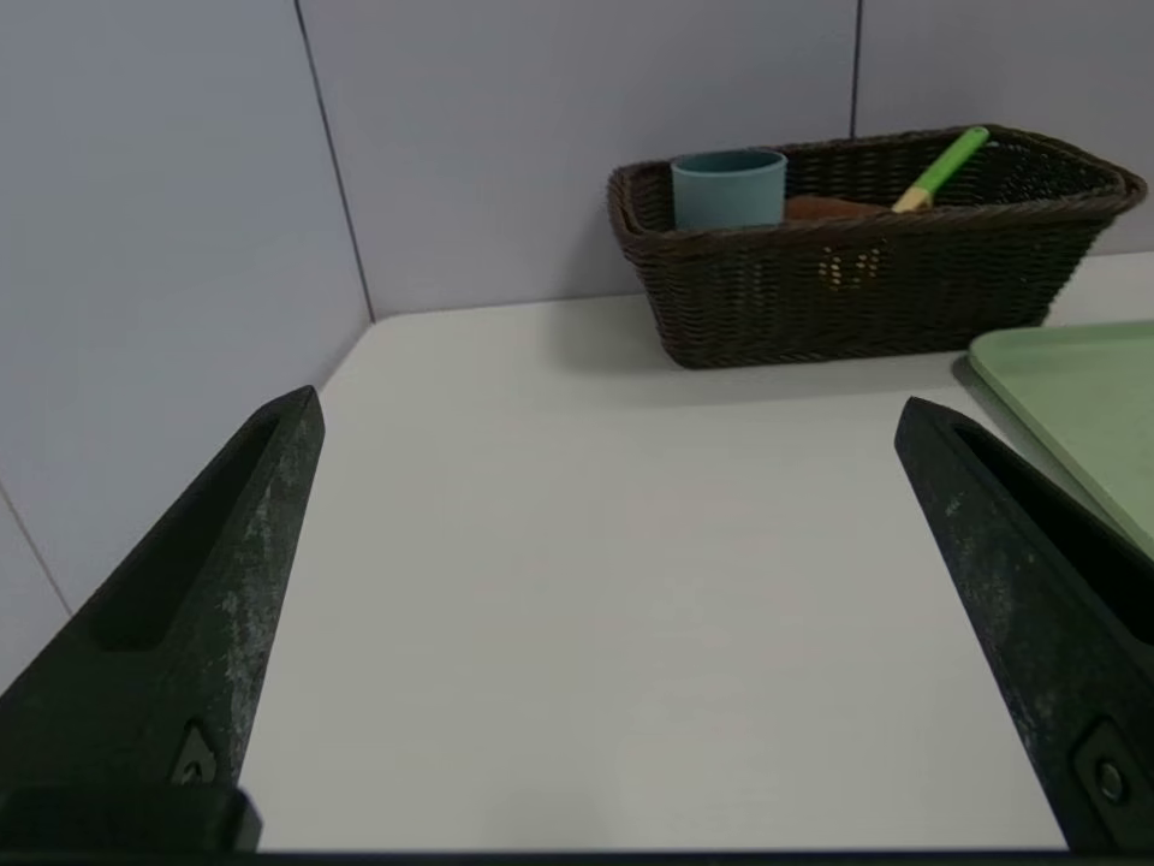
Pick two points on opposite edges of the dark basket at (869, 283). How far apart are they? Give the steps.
True size ≈ 26.1 cm
Edges: (635, 273), (1115, 220)
Apparent size = √((1115 - 635)² + (273 - 220)²) = 483 px
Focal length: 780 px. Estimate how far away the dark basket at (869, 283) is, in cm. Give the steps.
Distance from the camera = focal length × true size / apparent size = 780 × 26.1 / 483 = 42.1 cm
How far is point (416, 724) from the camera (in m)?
0.277
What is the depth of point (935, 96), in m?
0.561
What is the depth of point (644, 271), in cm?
46.4
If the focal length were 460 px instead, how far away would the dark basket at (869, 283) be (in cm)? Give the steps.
Distance from the camera = focal length × true size / apparent size = 460 × 26.1 / 483 = 24.9 cm
